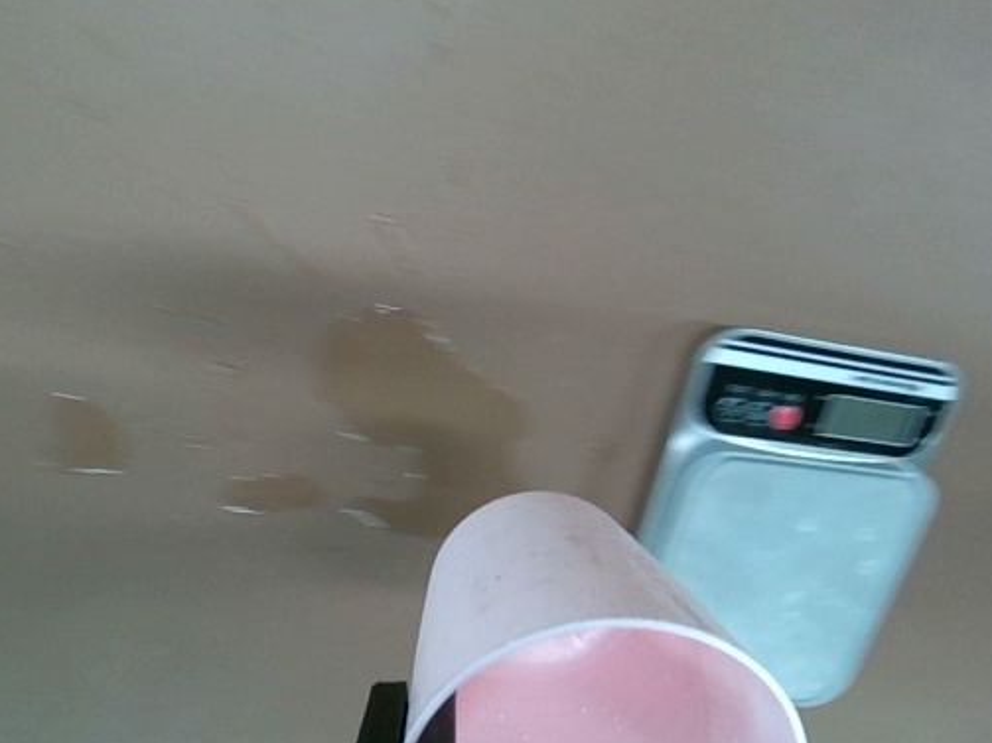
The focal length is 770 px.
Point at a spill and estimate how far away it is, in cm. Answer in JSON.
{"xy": [91, 444], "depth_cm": 31.5}
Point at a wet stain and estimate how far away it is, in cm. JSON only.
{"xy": [399, 383], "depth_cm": 33.2}
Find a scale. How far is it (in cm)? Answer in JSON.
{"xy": [793, 493], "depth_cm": 36.3}
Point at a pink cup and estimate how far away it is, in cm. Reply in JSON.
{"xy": [592, 678], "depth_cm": 20.4}
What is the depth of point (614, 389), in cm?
35.6
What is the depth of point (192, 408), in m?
0.317
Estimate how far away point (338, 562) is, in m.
0.362
